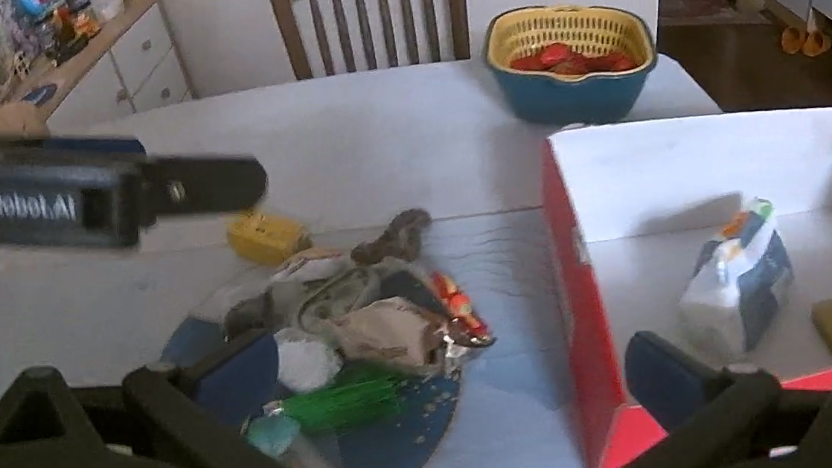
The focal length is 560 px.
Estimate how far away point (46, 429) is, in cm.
6.3
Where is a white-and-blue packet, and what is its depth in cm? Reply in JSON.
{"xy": [740, 288], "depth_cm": 31.5}
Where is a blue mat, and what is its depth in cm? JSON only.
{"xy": [423, 429], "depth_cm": 33.3}
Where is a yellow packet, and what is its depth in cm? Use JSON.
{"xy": [267, 237], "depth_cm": 44.1}
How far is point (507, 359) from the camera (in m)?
0.366
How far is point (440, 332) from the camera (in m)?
0.349
